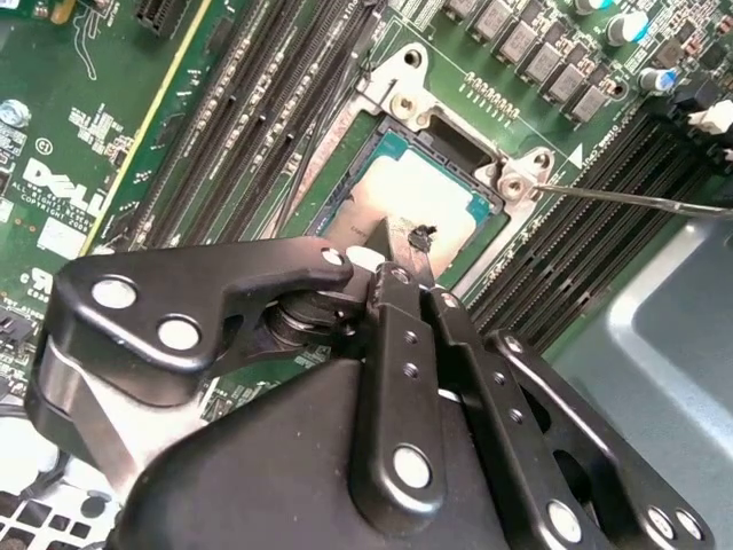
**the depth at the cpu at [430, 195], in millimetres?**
150 mm

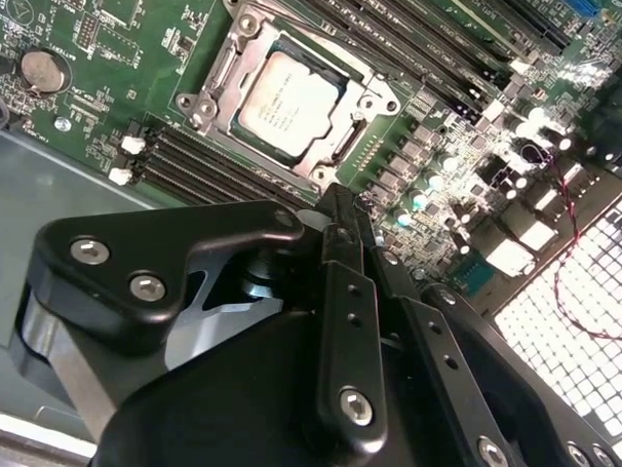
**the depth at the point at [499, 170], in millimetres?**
222 mm

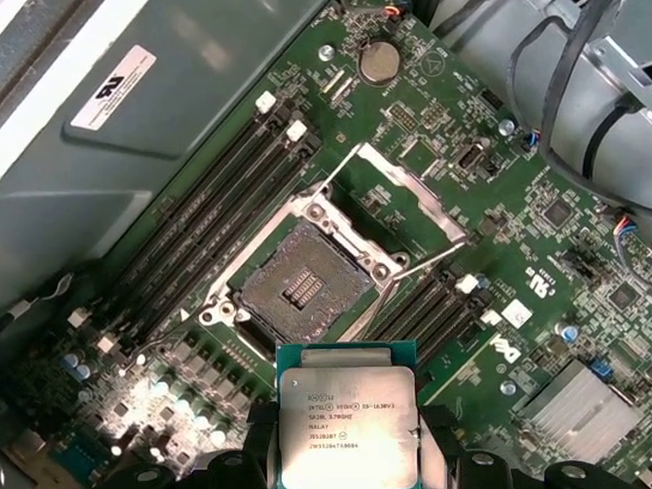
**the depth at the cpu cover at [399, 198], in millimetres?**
250 mm

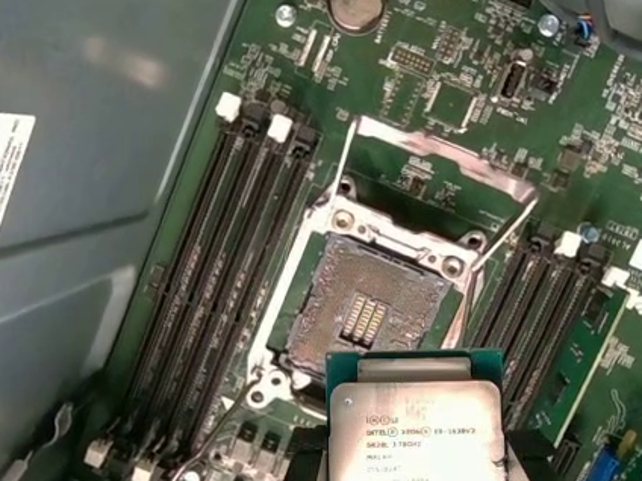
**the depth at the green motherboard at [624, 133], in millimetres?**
219 mm

